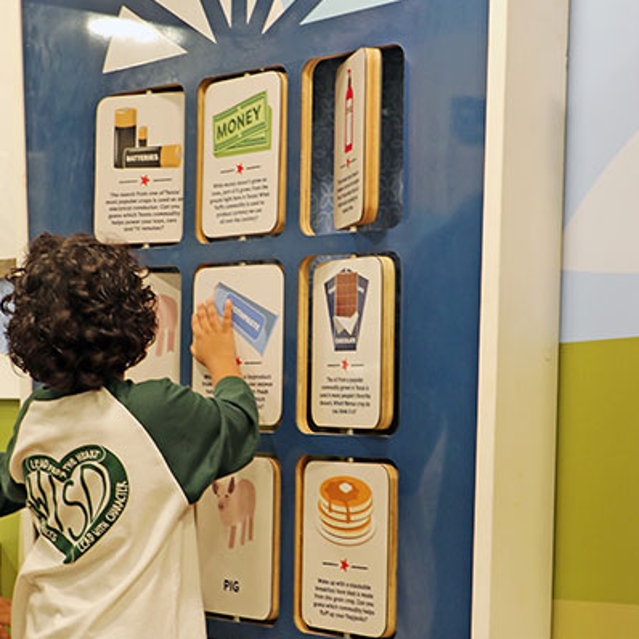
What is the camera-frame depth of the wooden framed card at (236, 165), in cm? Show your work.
Edges: (245, 73), (243, 238)
Real size across the line of sight ≈ 26.4 cm
Apparent size = sqrt((245 - 243)^2 + (238 - 73)^2) = 165 px
Focal length ≈ 1300 px
Distance from the camera = focal length * real size / apparent size = 1300 * 26.4 / 165 = 208.0 cm
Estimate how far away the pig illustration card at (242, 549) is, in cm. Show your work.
Edges: (258, 456), (258, 622)
Real size across the line of sight ≈ 26.7 cm
Apparent size = 622 - 456 = 166 px
Distance from the camera = focal length * real size / apparent size = 1300 * 26.7 / 166 = 209.1 cm
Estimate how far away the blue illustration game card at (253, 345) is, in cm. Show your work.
Edges: (264, 263), (264, 429)
Real size across the line of sight ≈ 26.5 cm
Apparent size = 429 - 263 = 166 px
Distance from the camera = focal length * real size / apparent size = 1300 * 26.5 / 166 = 207.5 cm
